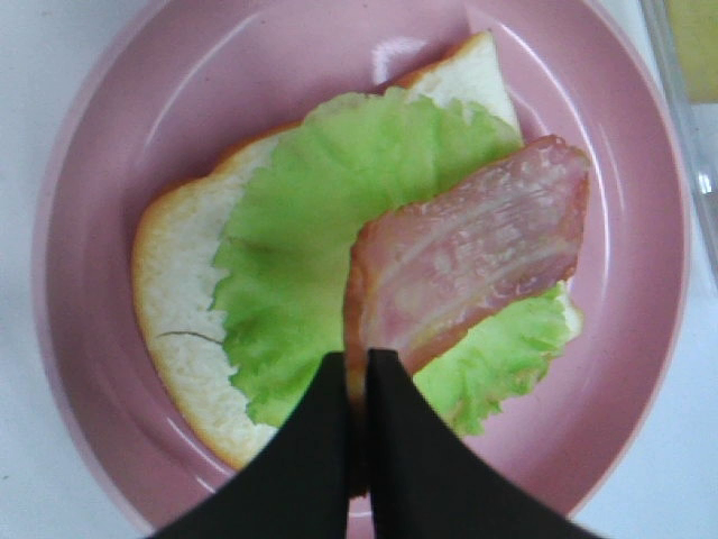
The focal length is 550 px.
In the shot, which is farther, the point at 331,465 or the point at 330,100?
the point at 330,100

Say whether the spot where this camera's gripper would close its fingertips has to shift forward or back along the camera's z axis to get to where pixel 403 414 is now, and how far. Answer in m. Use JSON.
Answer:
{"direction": "back", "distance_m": 0.031}

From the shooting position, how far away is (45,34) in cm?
15.6

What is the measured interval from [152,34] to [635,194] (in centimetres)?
16.9

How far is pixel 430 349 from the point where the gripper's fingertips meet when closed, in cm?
3.0

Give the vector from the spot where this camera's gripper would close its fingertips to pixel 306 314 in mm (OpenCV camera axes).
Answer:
(-14, -11, 40)

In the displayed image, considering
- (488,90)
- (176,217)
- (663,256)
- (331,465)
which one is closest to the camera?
(331,465)

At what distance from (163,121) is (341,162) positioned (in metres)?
0.052

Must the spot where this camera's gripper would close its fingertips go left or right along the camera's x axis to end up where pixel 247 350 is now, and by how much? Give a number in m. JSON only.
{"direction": "left", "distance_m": 0.031}

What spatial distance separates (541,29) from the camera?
0.602 ft

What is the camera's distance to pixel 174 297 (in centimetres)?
15.2

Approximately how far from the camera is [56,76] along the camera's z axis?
0.519 feet

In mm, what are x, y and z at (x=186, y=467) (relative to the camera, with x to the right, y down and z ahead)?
(-51, 67, 169)

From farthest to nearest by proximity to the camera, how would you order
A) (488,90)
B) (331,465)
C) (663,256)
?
(663,256) > (488,90) > (331,465)

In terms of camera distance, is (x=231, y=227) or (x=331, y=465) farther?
(x=231, y=227)

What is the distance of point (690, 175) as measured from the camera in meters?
0.235

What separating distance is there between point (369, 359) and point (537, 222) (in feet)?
0.237

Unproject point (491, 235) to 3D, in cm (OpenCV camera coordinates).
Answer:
(3.7, -0.3, 15.0)

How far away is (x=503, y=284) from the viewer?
0.499ft

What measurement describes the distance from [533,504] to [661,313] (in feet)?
0.544

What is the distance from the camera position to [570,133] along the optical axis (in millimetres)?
199

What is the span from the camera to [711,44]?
197mm

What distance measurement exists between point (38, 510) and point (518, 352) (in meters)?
0.161

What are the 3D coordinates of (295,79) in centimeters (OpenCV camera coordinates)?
(-1.9, -5.1, 17.1)

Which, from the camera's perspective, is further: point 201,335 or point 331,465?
point 201,335

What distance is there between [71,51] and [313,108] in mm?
70

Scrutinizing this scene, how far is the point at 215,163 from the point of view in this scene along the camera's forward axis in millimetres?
161
